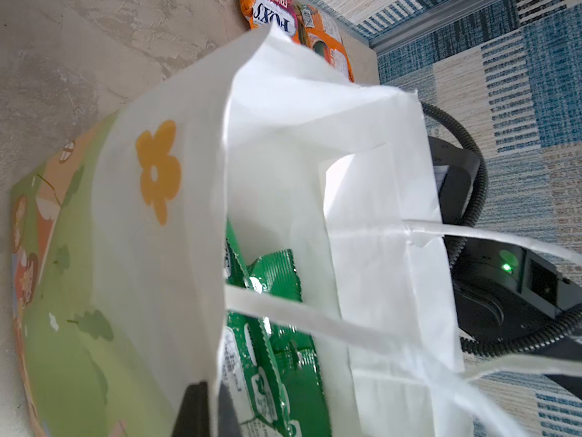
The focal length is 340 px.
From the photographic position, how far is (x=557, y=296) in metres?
0.316

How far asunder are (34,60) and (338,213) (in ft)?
0.953

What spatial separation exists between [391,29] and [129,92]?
709mm

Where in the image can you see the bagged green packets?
(277,362)

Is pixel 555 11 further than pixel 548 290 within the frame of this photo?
Yes

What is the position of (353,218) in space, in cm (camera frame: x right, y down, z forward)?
(3.5, 0.0, 22.3)

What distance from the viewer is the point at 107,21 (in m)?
0.322

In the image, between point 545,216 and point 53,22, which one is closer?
point 53,22

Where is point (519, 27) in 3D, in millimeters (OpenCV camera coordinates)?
(411, -335, 754)

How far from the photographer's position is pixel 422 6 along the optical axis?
799 mm

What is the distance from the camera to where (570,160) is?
718 millimetres

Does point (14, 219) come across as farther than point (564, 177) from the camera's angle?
No

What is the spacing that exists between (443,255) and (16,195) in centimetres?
29.8

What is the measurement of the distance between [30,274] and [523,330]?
1.177ft

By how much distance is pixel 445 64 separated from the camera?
82.9cm

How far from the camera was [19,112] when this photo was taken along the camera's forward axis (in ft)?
0.811

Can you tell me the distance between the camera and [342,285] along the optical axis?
22.8cm

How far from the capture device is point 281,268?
23.9 cm
